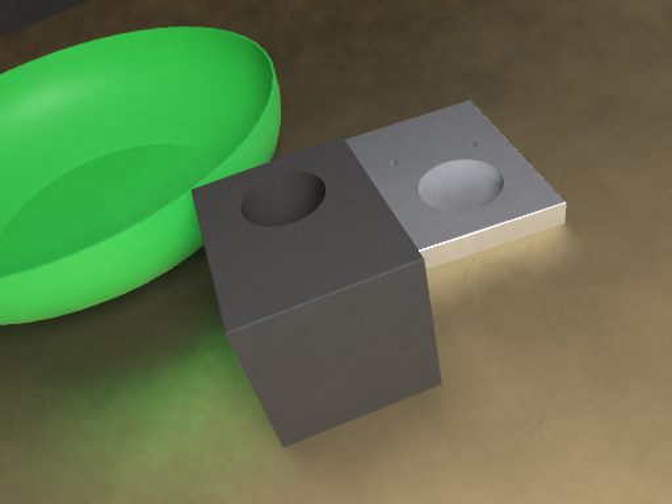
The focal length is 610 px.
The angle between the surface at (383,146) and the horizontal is 0 deg.
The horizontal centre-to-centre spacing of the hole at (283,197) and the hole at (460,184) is 10.4 cm.
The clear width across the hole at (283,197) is 3.6 cm.
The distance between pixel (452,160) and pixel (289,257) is 15.9 cm.
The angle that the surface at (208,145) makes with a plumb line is 64 deg.
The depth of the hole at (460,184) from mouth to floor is 0.8 cm.
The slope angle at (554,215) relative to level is 90 deg.
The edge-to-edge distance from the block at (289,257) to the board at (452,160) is 0.7 cm.
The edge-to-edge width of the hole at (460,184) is 4.5 cm.
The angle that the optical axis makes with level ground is 42 deg.
